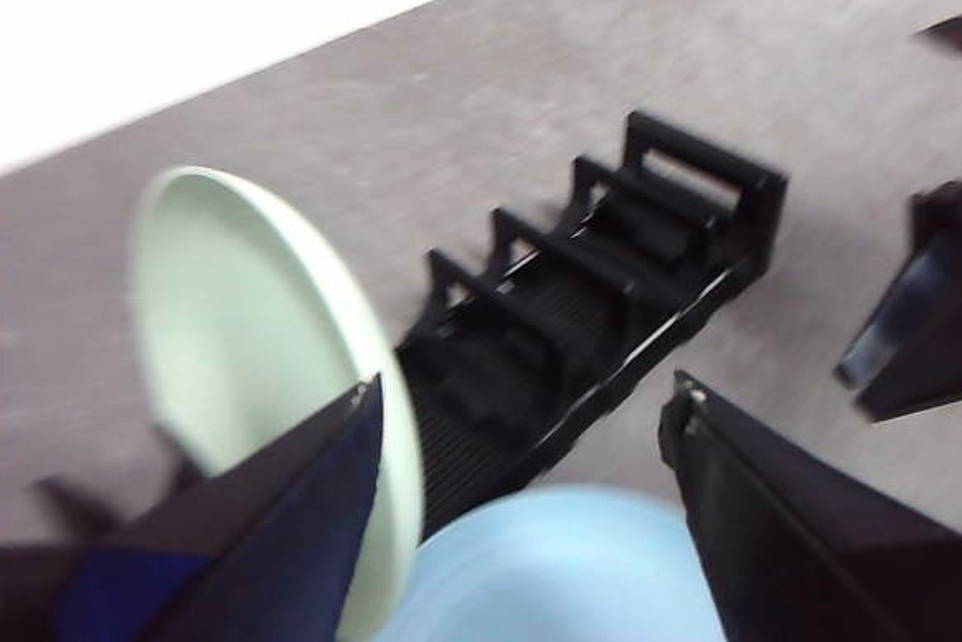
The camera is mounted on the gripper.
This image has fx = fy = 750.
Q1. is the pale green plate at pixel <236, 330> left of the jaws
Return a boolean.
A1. True

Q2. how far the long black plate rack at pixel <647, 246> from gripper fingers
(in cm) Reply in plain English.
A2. The straight-line distance between the gripper tips and the long black plate rack at pixel <647, 246> is 35.4 cm.

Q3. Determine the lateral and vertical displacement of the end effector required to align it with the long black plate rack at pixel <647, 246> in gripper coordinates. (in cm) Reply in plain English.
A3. To line the gripper up with the long black plate rack at pixel <647, 246> in its own frame, it should move 7.7 cm right and 9.5 cm down.

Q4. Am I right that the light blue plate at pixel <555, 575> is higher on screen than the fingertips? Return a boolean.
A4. False.

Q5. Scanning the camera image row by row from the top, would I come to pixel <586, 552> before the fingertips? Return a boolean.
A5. False.

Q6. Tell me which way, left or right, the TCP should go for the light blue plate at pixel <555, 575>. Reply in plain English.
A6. Measured against the claw, the light blue plate at pixel <555, 575> lies right.

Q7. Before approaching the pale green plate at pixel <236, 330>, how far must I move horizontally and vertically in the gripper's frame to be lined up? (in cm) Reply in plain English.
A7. The in-plane displacement from the gripper axis to the pale green plate at pixel <236, 330> amounts to 13.6 cm left and 8.8 cm down.

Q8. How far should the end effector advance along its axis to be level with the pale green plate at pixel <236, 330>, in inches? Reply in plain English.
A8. In the gripper's forward direction, the gap from the tips to the pale green plate at pixel <236, 330> measures 7.9 in.

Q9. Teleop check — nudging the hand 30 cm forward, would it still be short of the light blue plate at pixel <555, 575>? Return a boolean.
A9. False

